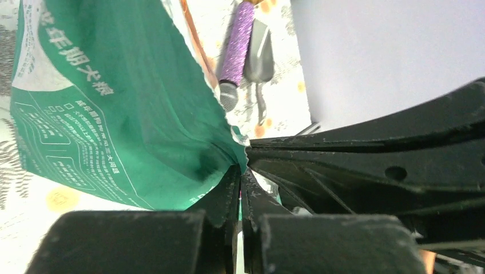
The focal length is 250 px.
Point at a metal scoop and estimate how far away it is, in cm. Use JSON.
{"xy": [259, 62], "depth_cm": 55.7}
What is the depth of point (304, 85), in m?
0.734
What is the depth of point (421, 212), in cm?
11.7
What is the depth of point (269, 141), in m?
0.140
